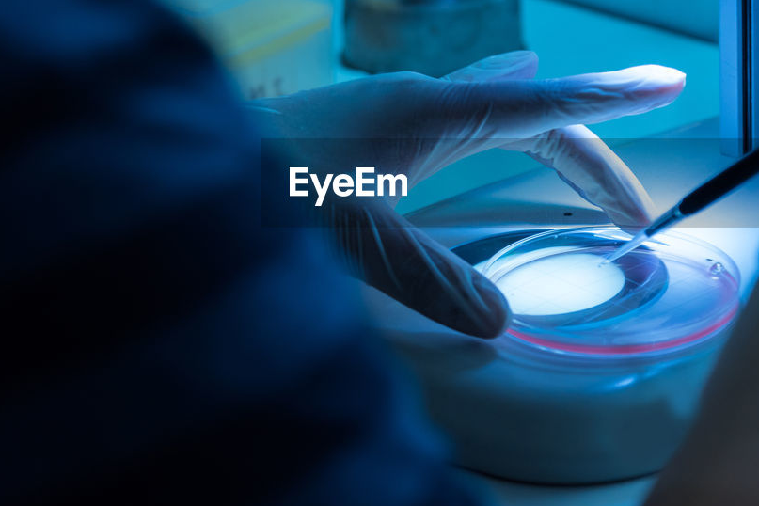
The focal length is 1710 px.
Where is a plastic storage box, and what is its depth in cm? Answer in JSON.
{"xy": [242, 1], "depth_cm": 77.8}
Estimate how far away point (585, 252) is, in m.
0.613
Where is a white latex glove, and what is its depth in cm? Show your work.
Pixel: (450, 135)
Edge pixels: (299, 200), (682, 88)
Span in pixels = √((682 - 299)² + (200 - 88)²) = 399 px
True span ≈ 14.7 cm
Distance = focal length × true span / span in pixels = 1710 × 14.7 / 399 = 63.0 cm
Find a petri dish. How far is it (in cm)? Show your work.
Pixel: (614, 292)
Edge pixels: (484, 273), (737, 296)
Span in pixels = √((737 - 484)² + (296 - 273)²) = 254 px
True span ≈ 8.7 cm
Distance = focal length × true span / span in pixels = 1710 × 8.7 / 254 = 58.6 cm
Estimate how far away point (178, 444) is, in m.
0.353
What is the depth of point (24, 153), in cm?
34.5
